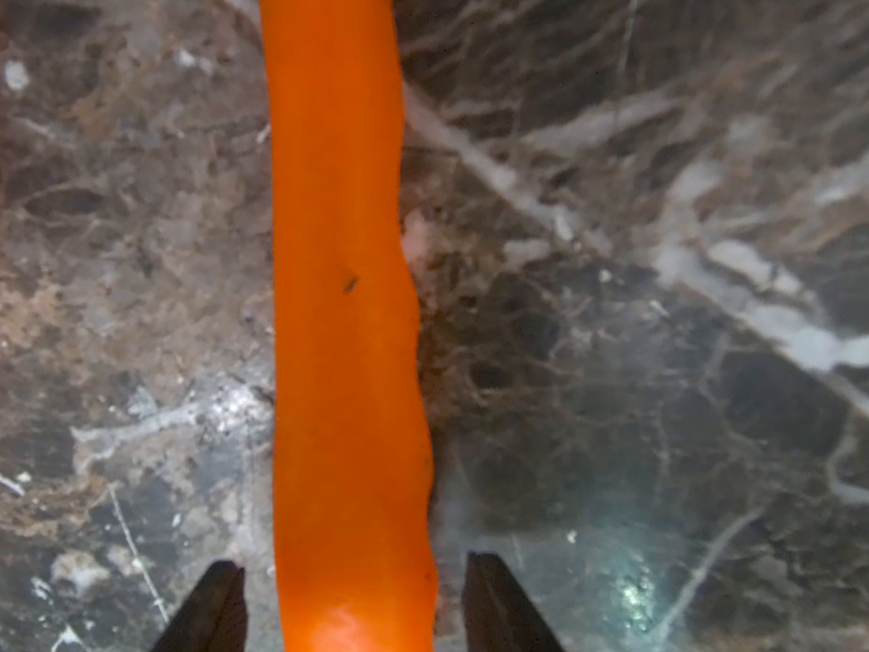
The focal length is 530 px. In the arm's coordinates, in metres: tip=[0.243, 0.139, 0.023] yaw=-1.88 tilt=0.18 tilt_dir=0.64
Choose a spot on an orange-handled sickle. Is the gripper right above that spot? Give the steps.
Orange-handled sickle: pixel (355, 560)
Where the gripper would land: (359, 585)
Gap right in the picture: about 0.000 m
Gap up in the picture: about 0.010 m
Picture right, in the arm's axes = (cos(yaw), sin(yaw)) = (cos(-1.88), sin(-1.88)) = (-0.304, -0.953)
Picture up, in the arm's axes = (-sin(yaw), cos(yaw)) = (0.953, -0.304)
Move = gap right * picture right + gap up * picture up = 0.000 * (-0.304, -0.953) + 0.010 * (0.953, -0.304) = (0.010, -0.003) m
Target = tip + move = (0.243, 0.139) + (0.010, -0.003) = (0.253, 0.136) m
Length of the move = sqrt(0.010^2 + (-0.003)^2) = 0.010 m
Lined up (within 0.02 m)? 0.010 < 0.02, so yes
